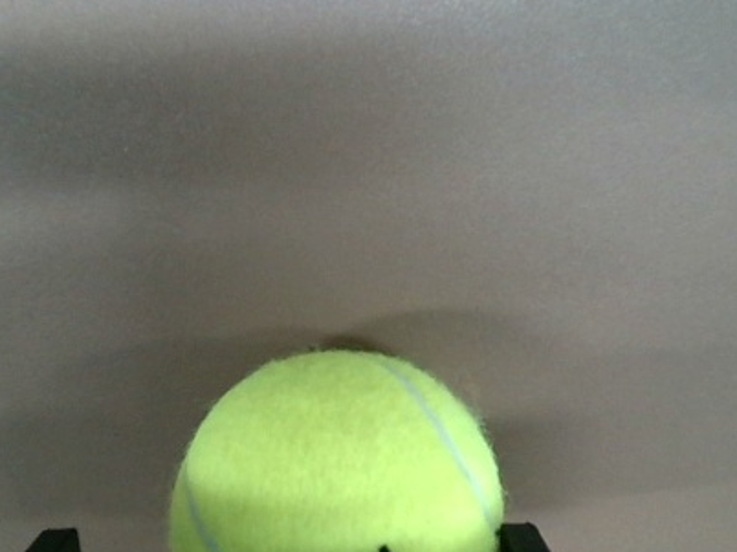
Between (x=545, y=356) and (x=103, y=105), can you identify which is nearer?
(x=103, y=105)

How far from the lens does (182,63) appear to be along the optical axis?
14.0 centimetres

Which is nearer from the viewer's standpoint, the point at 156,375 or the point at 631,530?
the point at 156,375

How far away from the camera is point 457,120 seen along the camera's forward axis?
0.146 m

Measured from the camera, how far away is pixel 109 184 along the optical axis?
148 millimetres

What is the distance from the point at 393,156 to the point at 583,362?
67 mm

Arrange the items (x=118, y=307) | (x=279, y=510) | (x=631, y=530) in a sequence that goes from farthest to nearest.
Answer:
(x=631, y=530) → (x=118, y=307) → (x=279, y=510)

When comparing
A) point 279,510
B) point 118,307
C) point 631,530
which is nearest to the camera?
point 279,510

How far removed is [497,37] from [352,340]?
2.84 inches

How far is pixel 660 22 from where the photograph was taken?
141 mm

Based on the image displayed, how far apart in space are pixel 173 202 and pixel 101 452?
0.226 feet

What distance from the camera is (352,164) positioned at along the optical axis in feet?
0.488

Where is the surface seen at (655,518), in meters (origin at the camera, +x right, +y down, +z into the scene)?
(0.075, 0.063, 0.187)

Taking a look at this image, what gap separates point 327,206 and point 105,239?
49mm

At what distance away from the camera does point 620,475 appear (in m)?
0.182

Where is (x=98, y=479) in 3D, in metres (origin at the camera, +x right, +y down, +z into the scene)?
(-0.069, 0.052, 0.177)

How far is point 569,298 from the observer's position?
0.533ft

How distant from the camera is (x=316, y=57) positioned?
14.0 centimetres

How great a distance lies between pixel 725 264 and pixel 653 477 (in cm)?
5.8

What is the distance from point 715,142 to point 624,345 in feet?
0.161

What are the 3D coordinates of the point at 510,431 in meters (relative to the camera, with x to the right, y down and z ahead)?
(0.035, 0.038, 0.176)

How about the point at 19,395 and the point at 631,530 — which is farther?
the point at 631,530

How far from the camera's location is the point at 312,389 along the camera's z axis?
135mm
